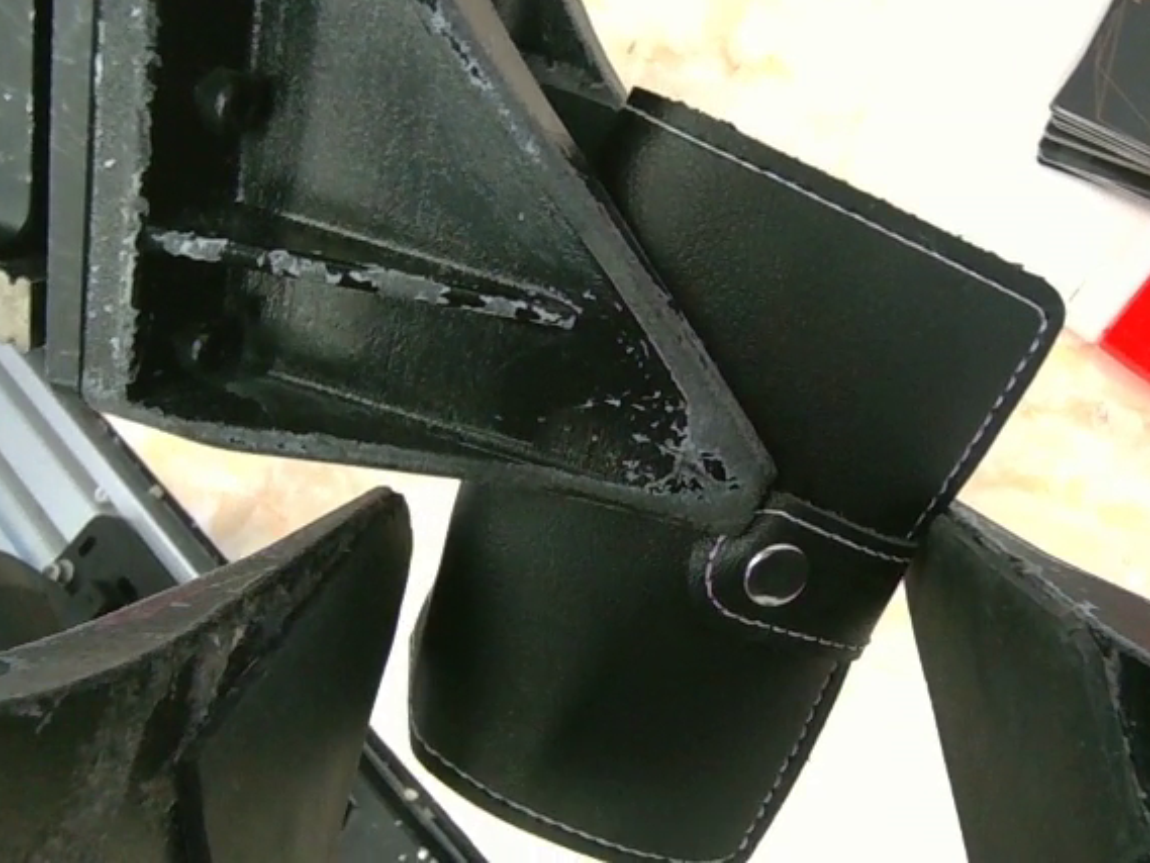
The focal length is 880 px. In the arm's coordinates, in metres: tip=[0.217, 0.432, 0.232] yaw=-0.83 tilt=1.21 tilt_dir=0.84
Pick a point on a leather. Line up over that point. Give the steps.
Leather: at (621, 692)
Where the gripper would land: (654, 504)
Gap right in the picture ≈ -0.003 m
Gap up in the picture ≈ -0.030 m
Picture right, in the arm's axes = (cos(yaw), sin(yaw)) = (cos(-0.83), sin(-0.83)) = (0.675, -0.738)
Picture up, in the arm's axes = (-sin(yaw), cos(yaw)) = (0.738, 0.675)
Move = gap right × picture right + gap up × picture up = -0.003 × (0.675, -0.738) + (-0.030) × (0.738, 0.675) = (-0.024, -0.018) m
Target = tip + move = (0.217, 0.432) + (-0.024, -0.018) = (0.193, 0.414) m
Distance to move = √((-0.024)² + (-0.018)²) = 0.030 m
Already lined up (within 0.02 m)? 0.030 ≥ 0.02, so no
